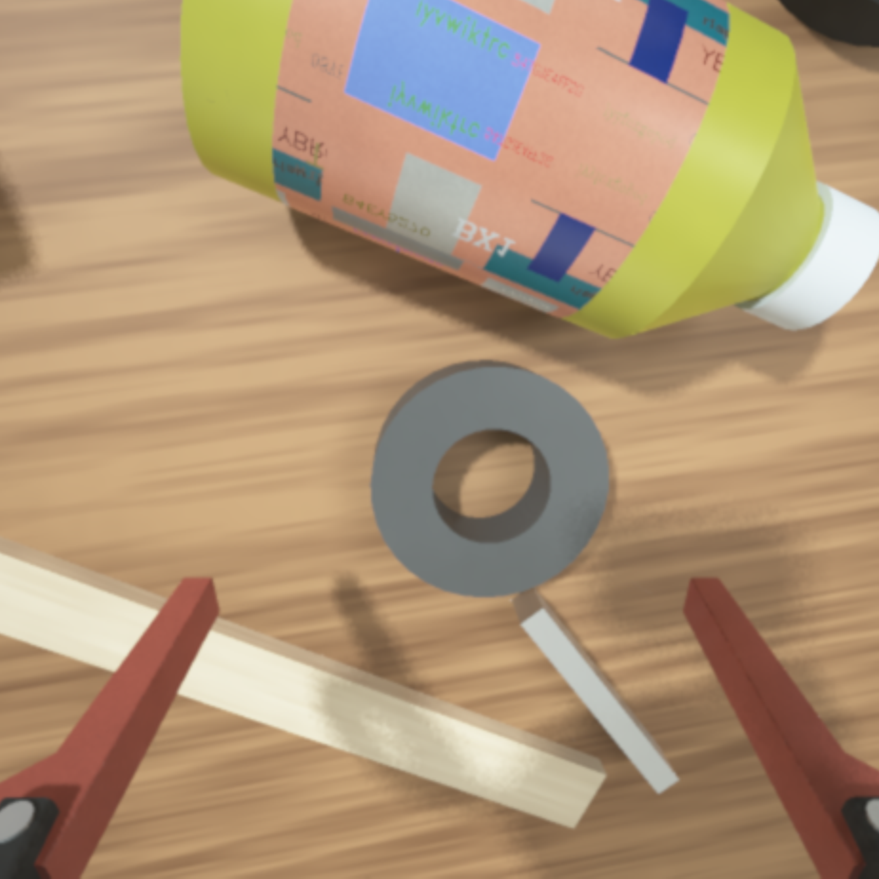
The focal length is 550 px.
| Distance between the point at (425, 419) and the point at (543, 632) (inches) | 2.9 in |
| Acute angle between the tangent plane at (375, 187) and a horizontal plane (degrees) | 53 deg |
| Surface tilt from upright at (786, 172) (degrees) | 53 deg |
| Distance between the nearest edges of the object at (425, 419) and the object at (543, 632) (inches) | 0.4 in |
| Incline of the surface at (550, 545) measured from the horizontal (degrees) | 0 deg |
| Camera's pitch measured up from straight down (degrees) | 14 deg |
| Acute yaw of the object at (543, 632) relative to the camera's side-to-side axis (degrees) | 53 deg |
